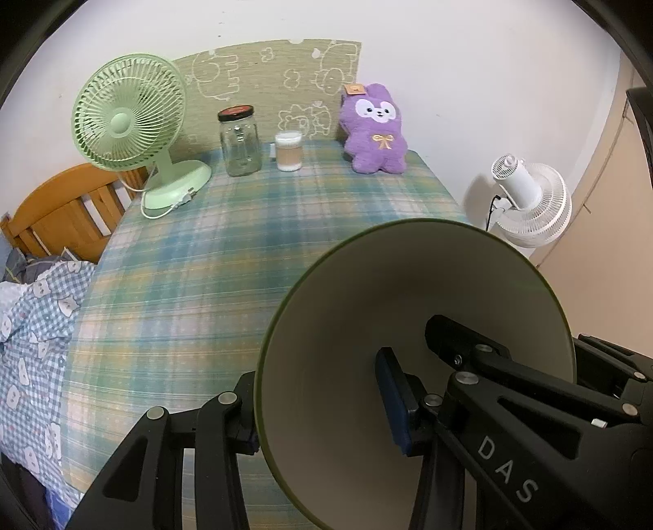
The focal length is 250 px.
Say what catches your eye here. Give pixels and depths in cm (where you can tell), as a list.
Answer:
- small lidded cup (289,151): 44.0 cm
- dark lid (236,114): 35.5 cm
- green desk fan (130,122)
- purple plush toy (375,130): 43.1 cm
- plaid tablecloth (204,244): 34.9 cm

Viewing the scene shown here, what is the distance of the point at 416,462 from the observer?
98mm

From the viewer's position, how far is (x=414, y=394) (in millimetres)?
81

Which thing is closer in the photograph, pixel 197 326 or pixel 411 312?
pixel 411 312

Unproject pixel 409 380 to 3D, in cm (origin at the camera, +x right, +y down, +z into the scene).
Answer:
(3.2, 3.8, 9.1)

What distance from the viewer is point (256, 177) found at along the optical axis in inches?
18.20

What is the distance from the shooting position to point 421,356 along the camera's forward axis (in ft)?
0.398

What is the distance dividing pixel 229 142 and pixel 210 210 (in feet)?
0.455

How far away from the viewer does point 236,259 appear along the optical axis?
13.17 inches

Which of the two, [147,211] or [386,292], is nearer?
[386,292]

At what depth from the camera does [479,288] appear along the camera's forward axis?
10.3 cm

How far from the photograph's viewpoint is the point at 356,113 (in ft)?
1.401

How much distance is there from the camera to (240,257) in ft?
1.105

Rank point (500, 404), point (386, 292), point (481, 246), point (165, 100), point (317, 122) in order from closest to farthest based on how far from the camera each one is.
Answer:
1. point (500, 404)
2. point (481, 246)
3. point (386, 292)
4. point (165, 100)
5. point (317, 122)

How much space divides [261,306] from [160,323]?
141 mm

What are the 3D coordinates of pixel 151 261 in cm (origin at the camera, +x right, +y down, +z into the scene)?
(-28.4, -3.7, 32.7)

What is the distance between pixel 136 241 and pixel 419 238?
0.467 m

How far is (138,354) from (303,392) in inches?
10.97
